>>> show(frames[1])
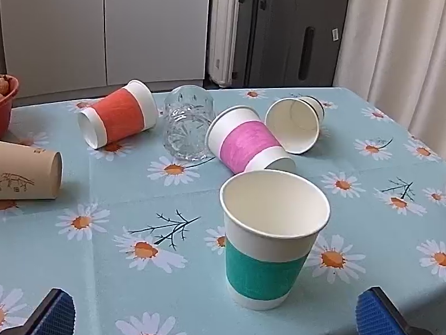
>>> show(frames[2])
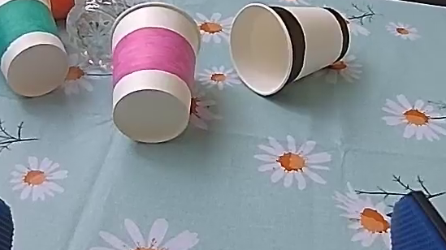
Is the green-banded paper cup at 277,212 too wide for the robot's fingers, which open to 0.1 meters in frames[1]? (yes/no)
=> no
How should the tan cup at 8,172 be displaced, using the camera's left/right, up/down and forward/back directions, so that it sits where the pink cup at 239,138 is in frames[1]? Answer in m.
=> 0.238 right; 0.037 up; 0.065 forward
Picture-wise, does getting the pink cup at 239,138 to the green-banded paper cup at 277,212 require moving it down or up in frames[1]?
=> down
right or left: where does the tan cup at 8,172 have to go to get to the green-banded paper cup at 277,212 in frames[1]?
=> right
